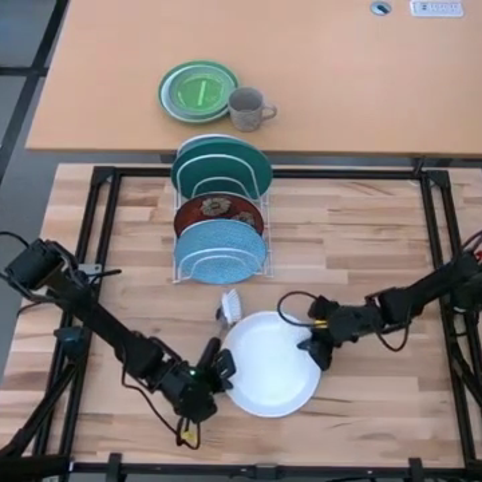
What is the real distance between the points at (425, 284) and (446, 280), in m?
0.046
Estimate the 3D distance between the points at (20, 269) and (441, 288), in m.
0.692
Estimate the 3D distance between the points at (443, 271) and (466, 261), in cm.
4.5
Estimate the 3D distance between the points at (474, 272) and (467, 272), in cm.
1.0
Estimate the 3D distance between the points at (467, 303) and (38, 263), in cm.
81.8
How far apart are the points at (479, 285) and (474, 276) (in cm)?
17.8
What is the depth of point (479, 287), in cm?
84.6
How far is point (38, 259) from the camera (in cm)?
67.4
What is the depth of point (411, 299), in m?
0.798
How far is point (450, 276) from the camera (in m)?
0.724
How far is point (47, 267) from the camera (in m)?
0.682
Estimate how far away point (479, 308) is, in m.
0.918
